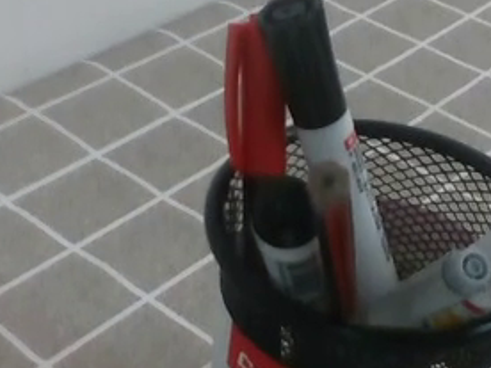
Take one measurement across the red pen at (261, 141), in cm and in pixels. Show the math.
Physical span ≈ 1.5 cm
Opposite edges: (228, 141), (285, 141)
Span in the image = 285 − 228 = 57 px
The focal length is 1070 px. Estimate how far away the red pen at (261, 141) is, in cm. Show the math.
Depth = focal length × physical span ÷ span in the image = 1070 × 1.5 ÷ 57 = 28.2 cm
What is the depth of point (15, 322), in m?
0.37
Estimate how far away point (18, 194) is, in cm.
42.3
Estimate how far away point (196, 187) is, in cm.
43.7
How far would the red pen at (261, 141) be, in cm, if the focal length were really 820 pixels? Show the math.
Depth = focal length × physical span ÷ span in the image = 820 × 1.5 ÷ 57 = 21.6 cm
